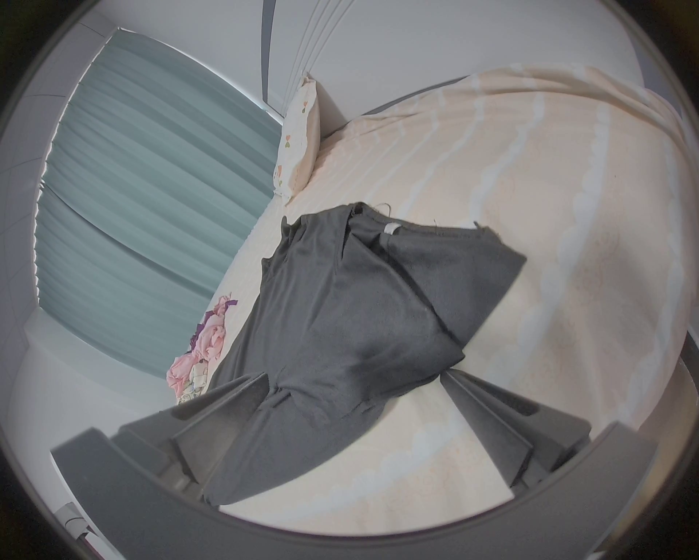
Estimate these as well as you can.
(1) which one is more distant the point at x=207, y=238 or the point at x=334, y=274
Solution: the point at x=207, y=238
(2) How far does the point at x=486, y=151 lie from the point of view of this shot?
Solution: 14 cm
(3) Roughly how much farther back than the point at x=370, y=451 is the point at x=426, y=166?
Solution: 10 cm
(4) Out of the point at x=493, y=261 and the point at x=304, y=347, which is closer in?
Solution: the point at x=493, y=261
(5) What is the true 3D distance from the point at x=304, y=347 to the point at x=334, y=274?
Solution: 8 cm
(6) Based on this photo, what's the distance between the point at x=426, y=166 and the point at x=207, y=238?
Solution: 174 cm
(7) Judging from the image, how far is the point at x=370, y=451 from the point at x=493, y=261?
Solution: 14 cm
